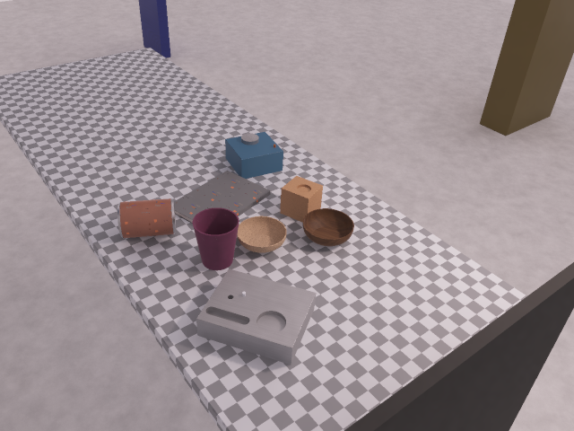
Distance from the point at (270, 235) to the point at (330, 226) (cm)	13.4
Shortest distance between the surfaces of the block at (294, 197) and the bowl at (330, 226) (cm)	0.8
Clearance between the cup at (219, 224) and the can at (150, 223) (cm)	7.1
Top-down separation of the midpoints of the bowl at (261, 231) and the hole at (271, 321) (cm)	25.0
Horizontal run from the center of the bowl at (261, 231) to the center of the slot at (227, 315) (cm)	24.3
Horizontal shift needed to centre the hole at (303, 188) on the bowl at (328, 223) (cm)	9.7
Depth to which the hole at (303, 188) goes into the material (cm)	0.6
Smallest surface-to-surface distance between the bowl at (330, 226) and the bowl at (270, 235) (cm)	3.7
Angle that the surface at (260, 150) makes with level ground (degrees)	1
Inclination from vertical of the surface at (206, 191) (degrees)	90
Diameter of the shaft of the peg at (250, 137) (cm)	4.4
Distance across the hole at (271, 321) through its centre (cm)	4.9
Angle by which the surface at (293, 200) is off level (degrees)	90
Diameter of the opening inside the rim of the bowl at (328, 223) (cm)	10.3
